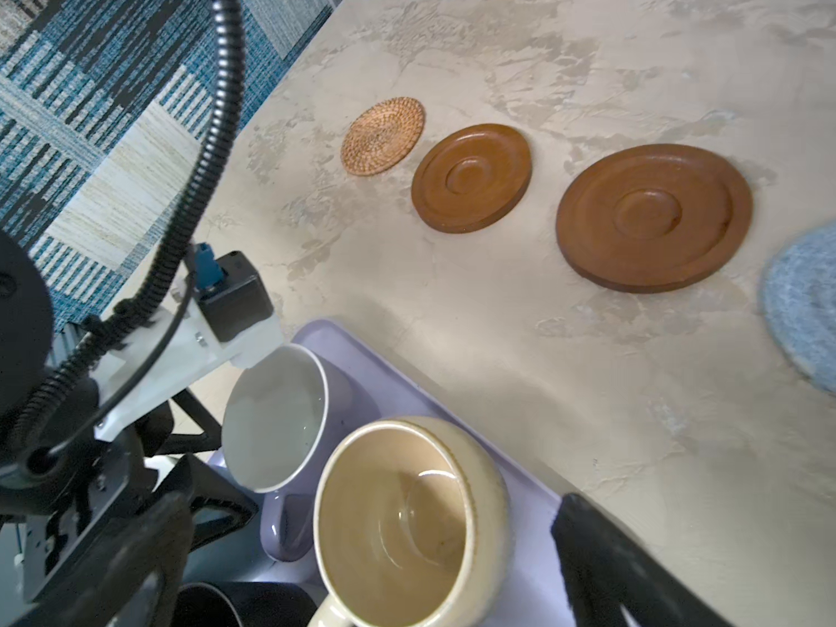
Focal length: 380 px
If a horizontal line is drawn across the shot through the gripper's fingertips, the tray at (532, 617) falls below it.
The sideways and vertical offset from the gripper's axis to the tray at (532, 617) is 90 millimeters right and 151 millimeters down.
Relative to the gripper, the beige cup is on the right.
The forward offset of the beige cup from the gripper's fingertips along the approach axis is 100 millimeters.
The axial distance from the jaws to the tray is 51 millimeters.
